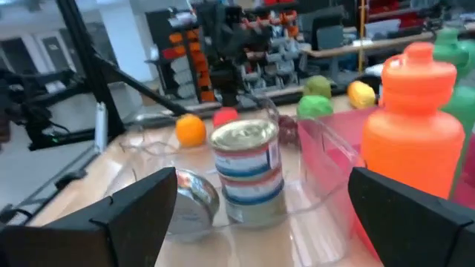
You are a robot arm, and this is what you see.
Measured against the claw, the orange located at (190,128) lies left.
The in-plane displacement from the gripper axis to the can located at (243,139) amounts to 0.7 cm to the left and 4.7 cm down.
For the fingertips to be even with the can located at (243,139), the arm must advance 16.0 cm.
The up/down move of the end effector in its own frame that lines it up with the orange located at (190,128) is 12.3 cm down.
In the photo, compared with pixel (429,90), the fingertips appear lower.
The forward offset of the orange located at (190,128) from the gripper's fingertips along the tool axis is 41.4 cm.
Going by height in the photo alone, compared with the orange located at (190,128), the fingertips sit lower.
